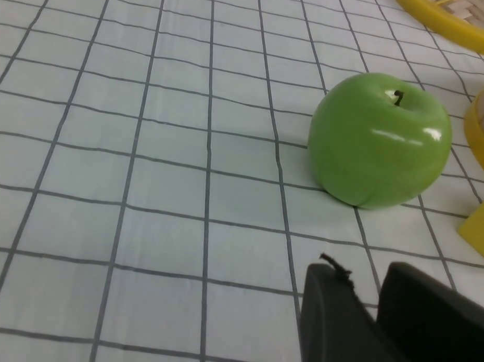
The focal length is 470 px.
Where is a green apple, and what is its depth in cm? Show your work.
Pixel: (380, 127)
Edge pixels: (347, 203), (408, 82)
Apparent span = √((408 − 347)² + (203 − 82)²) = 136 px
Actual span ≈ 7.9 cm
Distance from the camera = focal length × actual span ÷ apparent span = 470 × 7.9 ÷ 136 = 27.3 cm
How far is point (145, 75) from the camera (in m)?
0.356
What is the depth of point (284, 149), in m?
0.327
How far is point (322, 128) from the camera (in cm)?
28.3
